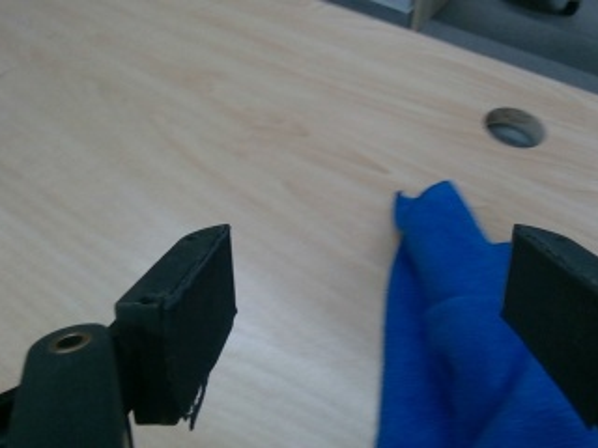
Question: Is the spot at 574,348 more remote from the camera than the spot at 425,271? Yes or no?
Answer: no

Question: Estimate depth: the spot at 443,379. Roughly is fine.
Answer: The distance between the camera and the spot at 443,379 comes out to 20 cm.

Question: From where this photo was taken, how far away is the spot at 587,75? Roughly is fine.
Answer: The distance from the camera to the spot at 587,75 is 129 cm.

